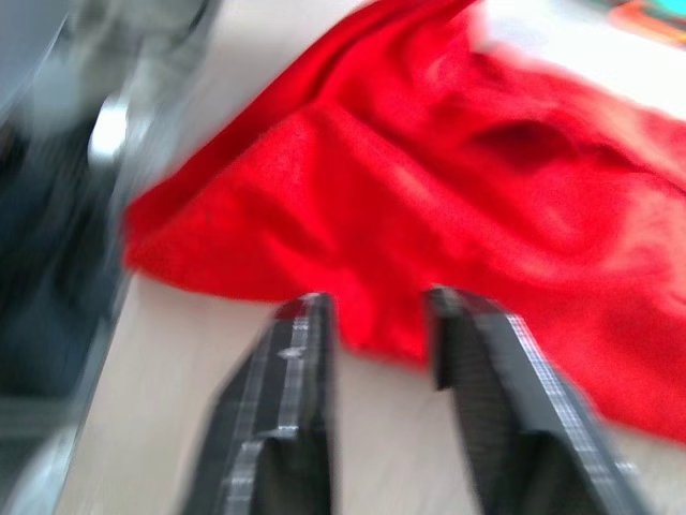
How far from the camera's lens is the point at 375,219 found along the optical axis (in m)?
0.144

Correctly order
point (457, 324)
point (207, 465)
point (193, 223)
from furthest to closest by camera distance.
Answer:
point (193, 223) > point (457, 324) > point (207, 465)

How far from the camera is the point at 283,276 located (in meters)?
0.136

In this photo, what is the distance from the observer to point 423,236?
0.142 meters

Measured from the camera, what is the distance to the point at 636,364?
137 millimetres

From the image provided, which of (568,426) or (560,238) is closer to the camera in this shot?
(568,426)

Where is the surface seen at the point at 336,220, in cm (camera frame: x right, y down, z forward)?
(-0.3, -1.2, 14.4)

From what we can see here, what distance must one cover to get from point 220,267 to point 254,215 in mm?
20

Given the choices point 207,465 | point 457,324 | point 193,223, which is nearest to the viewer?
point 207,465

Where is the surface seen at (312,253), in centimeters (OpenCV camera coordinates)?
(-1.0, -0.1, 14.0)

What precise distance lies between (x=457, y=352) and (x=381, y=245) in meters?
0.065

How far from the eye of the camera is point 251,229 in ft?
0.452

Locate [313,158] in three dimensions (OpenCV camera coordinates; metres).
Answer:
(-0.011, -0.035, 0.148)

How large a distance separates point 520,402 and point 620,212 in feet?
0.482

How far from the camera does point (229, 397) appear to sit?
0.063 meters

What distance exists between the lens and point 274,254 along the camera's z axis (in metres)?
0.138

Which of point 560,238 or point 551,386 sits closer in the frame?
point 551,386

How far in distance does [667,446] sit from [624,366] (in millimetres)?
27

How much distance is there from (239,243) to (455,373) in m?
0.082

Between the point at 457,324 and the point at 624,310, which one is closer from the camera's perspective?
the point at 457,324

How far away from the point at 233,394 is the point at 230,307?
76mm

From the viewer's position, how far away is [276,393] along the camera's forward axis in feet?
0.205

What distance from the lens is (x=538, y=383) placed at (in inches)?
2.47
